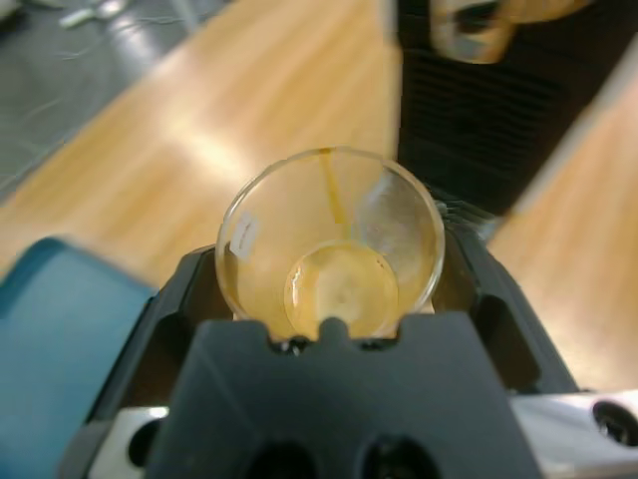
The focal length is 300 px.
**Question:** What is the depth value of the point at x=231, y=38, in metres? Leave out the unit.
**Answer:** 0.352

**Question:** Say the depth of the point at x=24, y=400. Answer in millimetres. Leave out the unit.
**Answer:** 213

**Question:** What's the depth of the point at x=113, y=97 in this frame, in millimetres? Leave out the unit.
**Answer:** 1578

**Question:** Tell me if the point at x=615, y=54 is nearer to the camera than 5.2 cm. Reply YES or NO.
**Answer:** NO

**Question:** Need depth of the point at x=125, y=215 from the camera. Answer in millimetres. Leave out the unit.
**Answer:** 269

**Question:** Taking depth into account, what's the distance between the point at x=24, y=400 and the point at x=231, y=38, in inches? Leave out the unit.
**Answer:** 16.2

